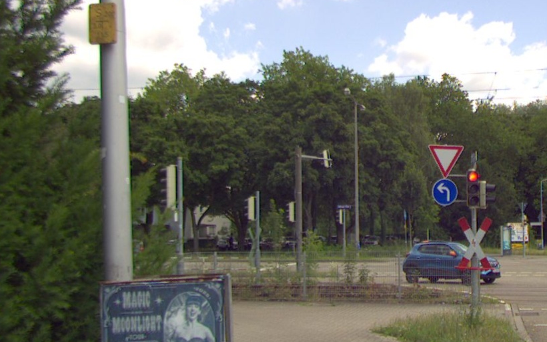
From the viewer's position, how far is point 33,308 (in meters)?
3.21

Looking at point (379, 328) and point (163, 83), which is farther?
point (163, 83)

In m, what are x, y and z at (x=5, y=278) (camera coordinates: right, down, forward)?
(-1.28, 0.51, 3.48)

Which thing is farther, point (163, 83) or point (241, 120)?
point (163, 83)

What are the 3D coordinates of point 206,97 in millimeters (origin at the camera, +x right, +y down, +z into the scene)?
(-5786, -6368, 62664)

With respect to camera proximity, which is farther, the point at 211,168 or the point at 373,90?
the point at 373,90

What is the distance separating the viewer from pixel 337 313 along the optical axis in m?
14.2

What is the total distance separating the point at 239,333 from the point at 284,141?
1694 inches

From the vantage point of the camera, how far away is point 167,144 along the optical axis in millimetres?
54759

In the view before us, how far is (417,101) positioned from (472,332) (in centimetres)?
6187

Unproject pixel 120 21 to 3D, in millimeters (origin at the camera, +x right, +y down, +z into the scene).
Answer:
(-741, -712, 3549)

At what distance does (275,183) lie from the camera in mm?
51381

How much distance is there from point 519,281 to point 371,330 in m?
13.4

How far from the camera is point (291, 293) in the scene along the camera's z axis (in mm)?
18003

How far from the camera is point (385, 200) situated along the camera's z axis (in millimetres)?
58012

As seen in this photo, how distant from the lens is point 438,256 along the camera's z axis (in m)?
22.9

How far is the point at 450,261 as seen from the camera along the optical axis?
22.5 meters

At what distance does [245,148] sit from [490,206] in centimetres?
2656

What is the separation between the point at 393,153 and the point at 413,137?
941cm

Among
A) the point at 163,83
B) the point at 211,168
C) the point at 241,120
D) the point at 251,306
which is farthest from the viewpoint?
the point at 163,83

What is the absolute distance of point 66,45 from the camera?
408cm

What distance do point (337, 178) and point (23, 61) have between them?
49.8 meters

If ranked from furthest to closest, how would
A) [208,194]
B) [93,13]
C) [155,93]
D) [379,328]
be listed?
[155,93] → [208,194] → [379,328] → [93,13]
